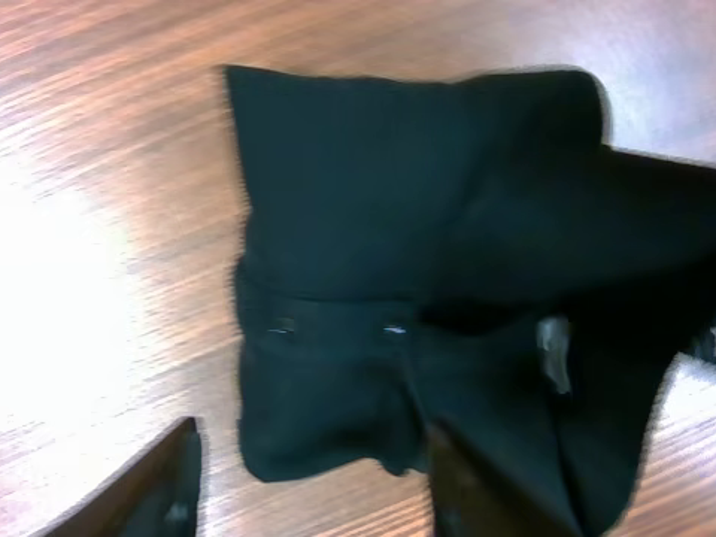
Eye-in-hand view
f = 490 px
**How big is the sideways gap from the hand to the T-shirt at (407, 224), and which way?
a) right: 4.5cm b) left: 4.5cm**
a

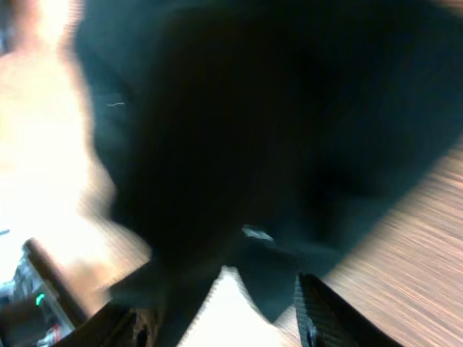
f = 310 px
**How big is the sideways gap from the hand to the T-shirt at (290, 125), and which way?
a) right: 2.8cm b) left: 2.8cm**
a

